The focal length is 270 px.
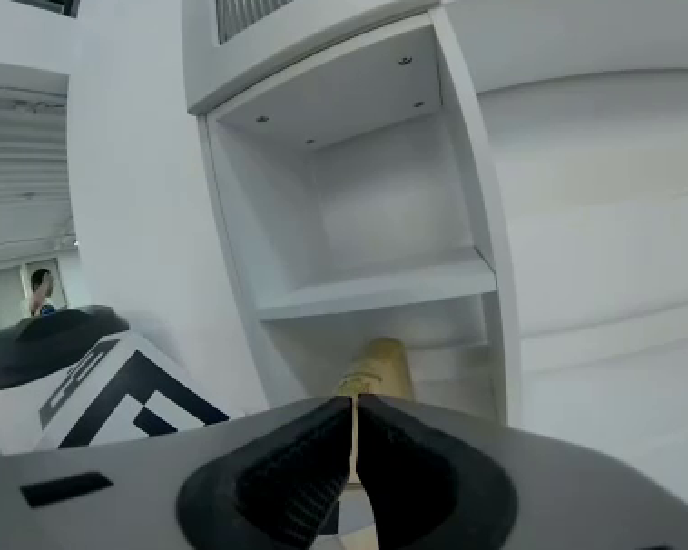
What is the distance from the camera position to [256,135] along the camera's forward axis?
349 millimetres

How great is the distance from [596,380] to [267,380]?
537mm

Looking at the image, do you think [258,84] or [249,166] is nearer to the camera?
[258,84]

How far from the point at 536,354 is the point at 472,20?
1.614 feet

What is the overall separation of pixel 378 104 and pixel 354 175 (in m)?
0.15

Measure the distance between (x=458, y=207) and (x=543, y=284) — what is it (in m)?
0.19

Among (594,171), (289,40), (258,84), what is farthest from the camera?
(594,171)

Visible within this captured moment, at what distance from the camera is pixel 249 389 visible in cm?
71.5

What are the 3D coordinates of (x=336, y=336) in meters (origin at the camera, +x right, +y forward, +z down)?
(-0.013, 0.483, 0.110)

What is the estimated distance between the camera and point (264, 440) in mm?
74

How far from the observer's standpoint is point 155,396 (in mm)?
97

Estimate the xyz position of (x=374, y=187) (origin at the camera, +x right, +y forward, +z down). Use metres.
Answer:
(0.053, 0.463, -0.153)

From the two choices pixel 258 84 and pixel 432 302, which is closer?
pixel 258 84

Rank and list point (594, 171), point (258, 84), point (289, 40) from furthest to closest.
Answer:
point (594, 171), point (258, 84), point (289, 40)

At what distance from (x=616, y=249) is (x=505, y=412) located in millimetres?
348

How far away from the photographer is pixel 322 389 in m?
0.41

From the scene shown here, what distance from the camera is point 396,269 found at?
359 millimetres

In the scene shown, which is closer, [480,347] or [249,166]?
[249,166]

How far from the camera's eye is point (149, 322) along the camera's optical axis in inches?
34.04

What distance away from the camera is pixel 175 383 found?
0.345 feet

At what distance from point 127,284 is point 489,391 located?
115.8 centimetres

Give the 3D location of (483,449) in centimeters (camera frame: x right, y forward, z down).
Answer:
(3.8, 6.3, 4.8)

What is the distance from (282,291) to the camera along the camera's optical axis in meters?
0.36
